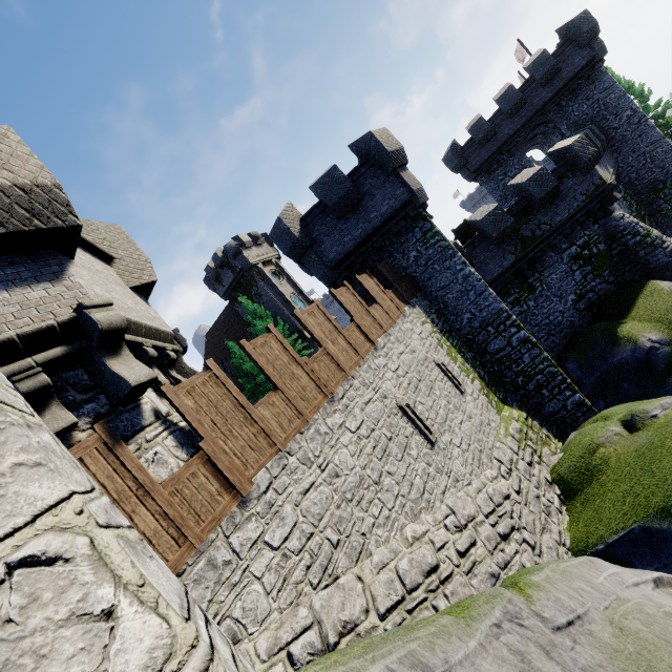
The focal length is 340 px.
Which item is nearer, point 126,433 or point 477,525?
point 126,433

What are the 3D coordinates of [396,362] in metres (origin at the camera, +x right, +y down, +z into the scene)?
(1.89, 0.84, 10.53)

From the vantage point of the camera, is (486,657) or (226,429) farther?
(226,429)

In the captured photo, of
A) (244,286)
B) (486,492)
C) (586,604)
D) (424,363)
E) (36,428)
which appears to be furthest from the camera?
(244,286)

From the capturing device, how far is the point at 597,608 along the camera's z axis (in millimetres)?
4488

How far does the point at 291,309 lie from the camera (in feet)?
132

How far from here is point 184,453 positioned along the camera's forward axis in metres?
5.35

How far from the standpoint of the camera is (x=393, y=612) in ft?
18.4

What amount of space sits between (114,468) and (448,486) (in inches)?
301

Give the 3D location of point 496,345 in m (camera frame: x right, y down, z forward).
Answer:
(7.17, 0.45, 15.05)

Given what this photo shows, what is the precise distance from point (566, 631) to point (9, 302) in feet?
26.3

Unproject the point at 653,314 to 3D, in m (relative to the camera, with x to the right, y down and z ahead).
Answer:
(15.27, -1.04, 16.16)

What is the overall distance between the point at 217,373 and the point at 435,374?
7.88m

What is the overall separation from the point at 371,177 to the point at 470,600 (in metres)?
14.5

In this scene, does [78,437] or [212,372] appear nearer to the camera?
[78,437]

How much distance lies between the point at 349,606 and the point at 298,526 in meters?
1.39

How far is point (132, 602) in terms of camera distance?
3.53 feet

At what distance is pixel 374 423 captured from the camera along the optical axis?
8.33 meters

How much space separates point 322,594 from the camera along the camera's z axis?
207 inches

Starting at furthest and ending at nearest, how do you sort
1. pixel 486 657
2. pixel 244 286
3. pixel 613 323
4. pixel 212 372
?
pixel 244 286 → pixel 613 323 → pixel 212 372 → pixel 486 657

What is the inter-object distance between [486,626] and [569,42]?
109 ft

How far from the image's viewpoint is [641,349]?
15359mm

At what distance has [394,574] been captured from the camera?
6.09 m
